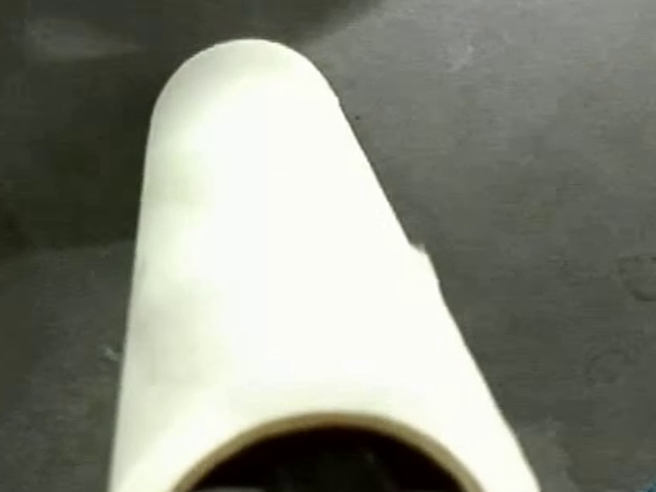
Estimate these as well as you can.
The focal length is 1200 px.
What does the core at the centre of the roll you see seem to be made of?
The thin tan rim around the hole looks like cardboard.
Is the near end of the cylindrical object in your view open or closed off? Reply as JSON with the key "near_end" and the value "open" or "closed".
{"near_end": "open"}
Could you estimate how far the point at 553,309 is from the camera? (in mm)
364mm
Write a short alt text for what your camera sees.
A white roll with a hollow core points toward the camera above a dark grey, scuffed surface.
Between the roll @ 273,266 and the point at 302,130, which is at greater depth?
the point at 302,130
